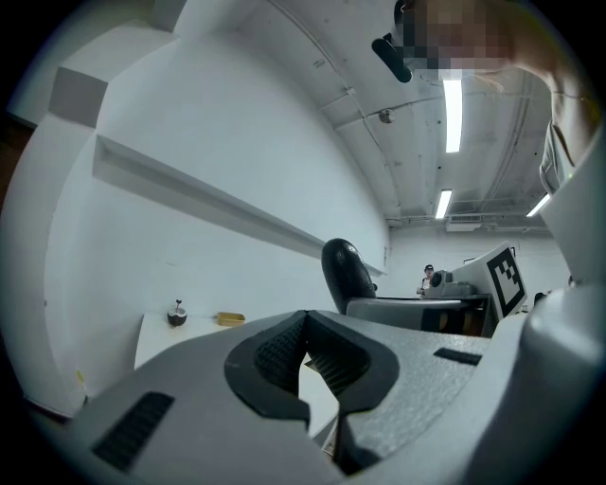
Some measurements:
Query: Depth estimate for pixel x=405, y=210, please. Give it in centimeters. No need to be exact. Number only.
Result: 383
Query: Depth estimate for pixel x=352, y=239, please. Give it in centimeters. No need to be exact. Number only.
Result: 209
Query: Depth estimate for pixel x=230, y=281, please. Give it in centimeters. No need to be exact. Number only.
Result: 89
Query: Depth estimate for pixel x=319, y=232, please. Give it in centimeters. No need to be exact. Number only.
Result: 143
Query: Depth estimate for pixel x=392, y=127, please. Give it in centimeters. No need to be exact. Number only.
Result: 173
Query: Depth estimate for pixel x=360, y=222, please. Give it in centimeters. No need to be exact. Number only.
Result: 237
